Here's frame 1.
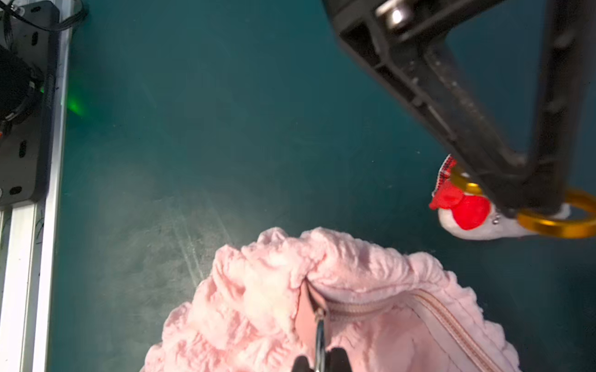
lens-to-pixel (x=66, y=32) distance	32.6 centimeters
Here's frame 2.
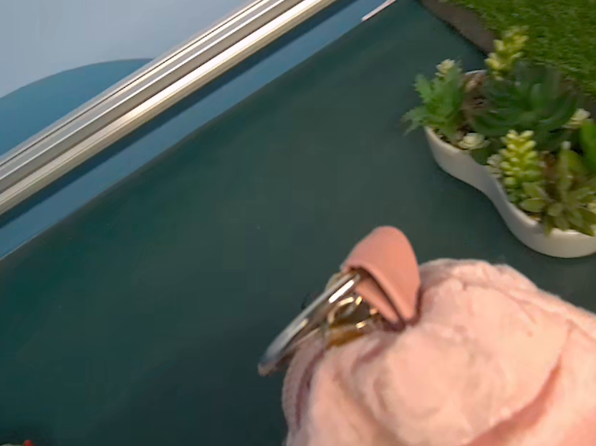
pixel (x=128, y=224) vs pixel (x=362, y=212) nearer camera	pixel (x=362, y=212)
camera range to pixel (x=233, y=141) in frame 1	26.4 centimeters
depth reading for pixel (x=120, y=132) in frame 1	28.1 centimeters
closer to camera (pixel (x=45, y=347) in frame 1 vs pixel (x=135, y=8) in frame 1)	pixel (x=45, y=347) in frame 1
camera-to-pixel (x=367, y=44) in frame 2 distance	46.2 centimeters
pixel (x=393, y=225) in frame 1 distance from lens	22.5 centimeters
